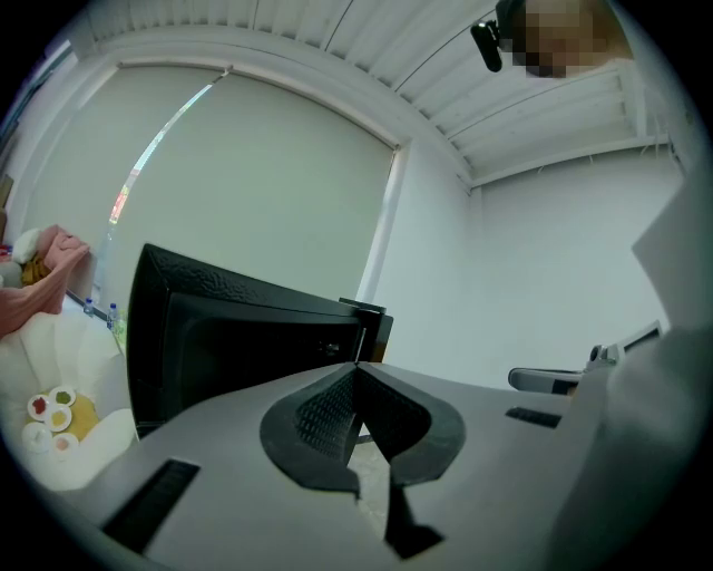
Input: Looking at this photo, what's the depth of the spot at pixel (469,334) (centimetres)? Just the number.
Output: 131.2
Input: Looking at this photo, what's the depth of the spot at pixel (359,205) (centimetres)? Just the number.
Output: 118.0
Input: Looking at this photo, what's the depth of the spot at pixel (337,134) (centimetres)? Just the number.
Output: 107.9
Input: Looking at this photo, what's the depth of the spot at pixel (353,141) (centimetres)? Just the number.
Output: 115.0
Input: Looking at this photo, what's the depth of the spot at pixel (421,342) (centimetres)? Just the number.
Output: 119.7
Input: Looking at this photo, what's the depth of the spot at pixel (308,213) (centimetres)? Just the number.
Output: 100.1
